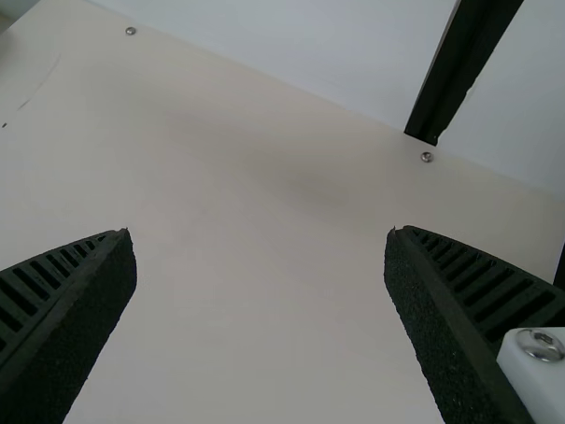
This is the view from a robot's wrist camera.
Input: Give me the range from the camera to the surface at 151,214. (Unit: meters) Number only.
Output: 0.400
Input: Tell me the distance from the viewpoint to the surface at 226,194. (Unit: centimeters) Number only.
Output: 40.6
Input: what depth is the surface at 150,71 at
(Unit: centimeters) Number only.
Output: 48.3
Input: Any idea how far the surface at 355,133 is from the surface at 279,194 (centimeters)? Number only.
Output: 11.8
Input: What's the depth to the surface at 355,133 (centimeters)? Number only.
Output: 43.0
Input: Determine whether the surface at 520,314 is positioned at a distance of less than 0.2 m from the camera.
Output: yep
